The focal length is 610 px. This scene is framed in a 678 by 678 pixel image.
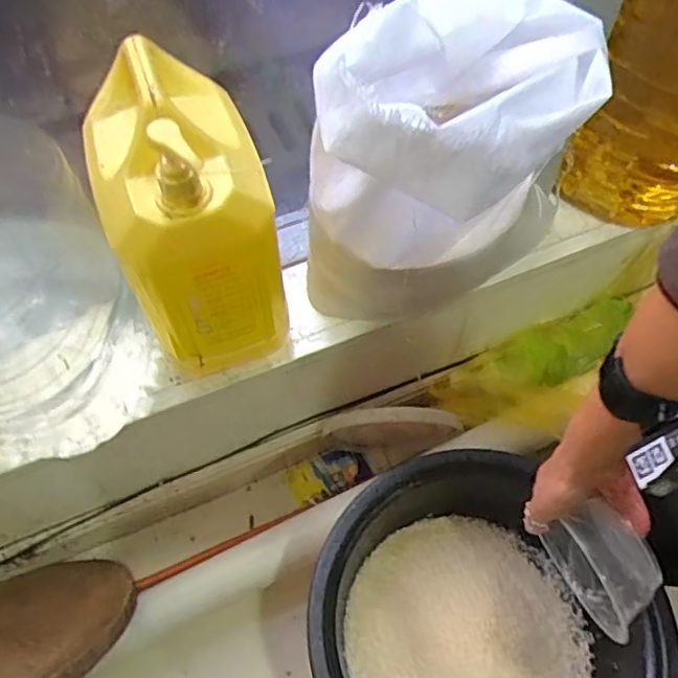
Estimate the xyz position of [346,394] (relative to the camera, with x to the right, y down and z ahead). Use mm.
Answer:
(13, 94, 1026)

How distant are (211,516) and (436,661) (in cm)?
51.1

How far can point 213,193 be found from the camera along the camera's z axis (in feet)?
1.864

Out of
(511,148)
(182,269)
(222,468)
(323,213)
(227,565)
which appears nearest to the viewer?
(511,148)

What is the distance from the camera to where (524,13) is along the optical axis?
0.656 m

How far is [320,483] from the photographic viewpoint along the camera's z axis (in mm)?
1104

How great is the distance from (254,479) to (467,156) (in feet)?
2.576

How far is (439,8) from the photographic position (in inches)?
25.77

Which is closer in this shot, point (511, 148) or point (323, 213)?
point (511, 148)

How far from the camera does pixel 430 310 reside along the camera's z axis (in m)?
0.848

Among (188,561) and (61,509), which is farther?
(188,561)

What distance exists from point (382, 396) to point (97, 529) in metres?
0.529

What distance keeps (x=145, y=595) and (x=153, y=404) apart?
0.314 m

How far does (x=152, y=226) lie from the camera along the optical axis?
54.8cm

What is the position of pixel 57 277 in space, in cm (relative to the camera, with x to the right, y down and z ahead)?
(-36.9, -8.0, 79.6)

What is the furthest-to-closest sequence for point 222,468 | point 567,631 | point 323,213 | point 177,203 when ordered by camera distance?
point 222,468 → point 567,631 → point 323,213 → point 177,203

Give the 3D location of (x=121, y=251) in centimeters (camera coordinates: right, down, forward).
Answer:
(-20.3, -8.2, 56.8)

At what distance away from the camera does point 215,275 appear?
2.068 feet

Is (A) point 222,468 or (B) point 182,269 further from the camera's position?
(A) point 222,468

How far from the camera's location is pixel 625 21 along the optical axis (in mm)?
712

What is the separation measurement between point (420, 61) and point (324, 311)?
0.358m

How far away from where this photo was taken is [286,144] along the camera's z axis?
1.641 metres

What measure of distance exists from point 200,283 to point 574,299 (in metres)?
0.745
